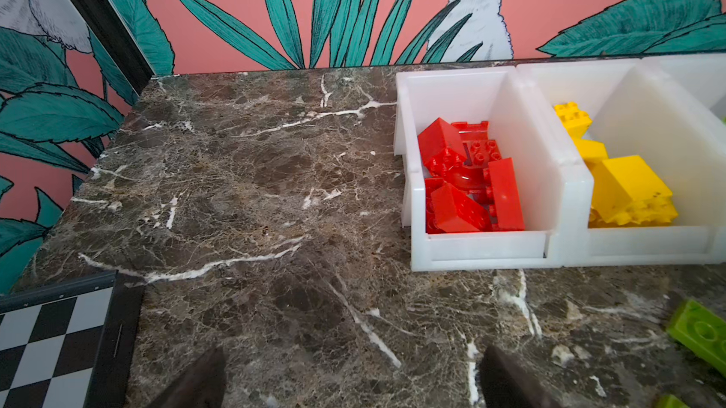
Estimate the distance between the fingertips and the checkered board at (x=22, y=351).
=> Around 10.6 in
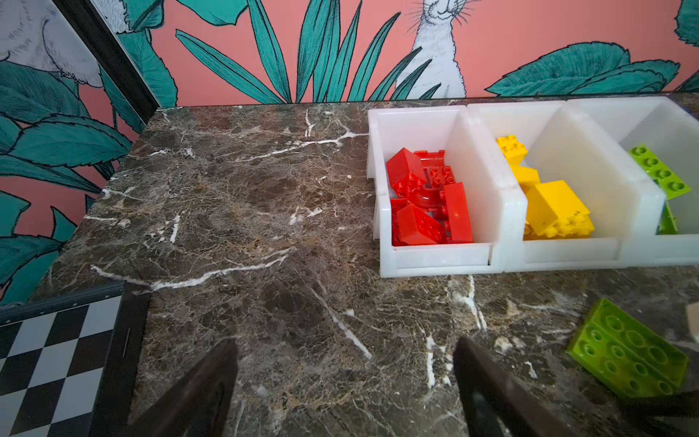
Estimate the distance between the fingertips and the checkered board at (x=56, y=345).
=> Around 10.6 in
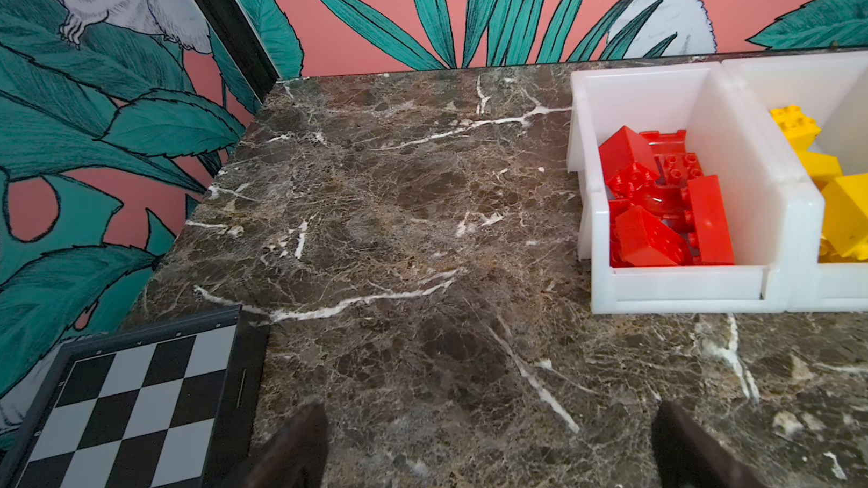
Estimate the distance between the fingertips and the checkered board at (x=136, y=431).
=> Around 9.8 in
